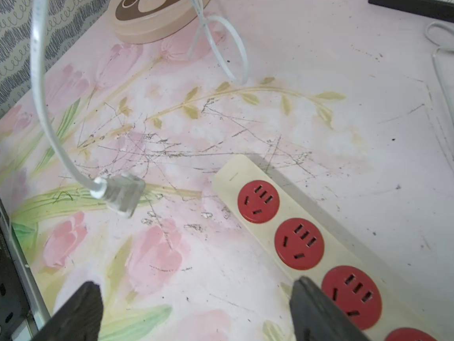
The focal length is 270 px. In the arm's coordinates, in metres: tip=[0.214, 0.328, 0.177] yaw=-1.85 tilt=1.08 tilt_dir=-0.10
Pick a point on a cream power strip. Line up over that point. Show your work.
Cream power strip: pixel (303, 247)
Where the gripper would land: (256, 314)
Offset right in the picture: about 0.046 m
Offset up in the picture: about 0.040 m
Picture right, in the arm's axes = (cos(yaw), sin(yaw)) = (cos(-1.85), sin(-1.85)) = (-0.276, -0.961)
Picture up, in the arm's axes = (-sin(yaw), cos(yaw)) = (0.961, -0.276)
Move = offset right * picture right + offset up * picture up = 0.046 * (-0.276, -0.961) + 0.040 * (0.961, -0.276) = (0.026, -0.055) m
New position = tip + move = (0.214, 0.328) + (0.026, -0.055) = (0.240, 0.273) m
Length of the move = sqrt(0.026^2 + (-0.055)^2) = 0.061 m
Lined up before the move (within 0.02 m)? 0.061 >= 0.02, so no
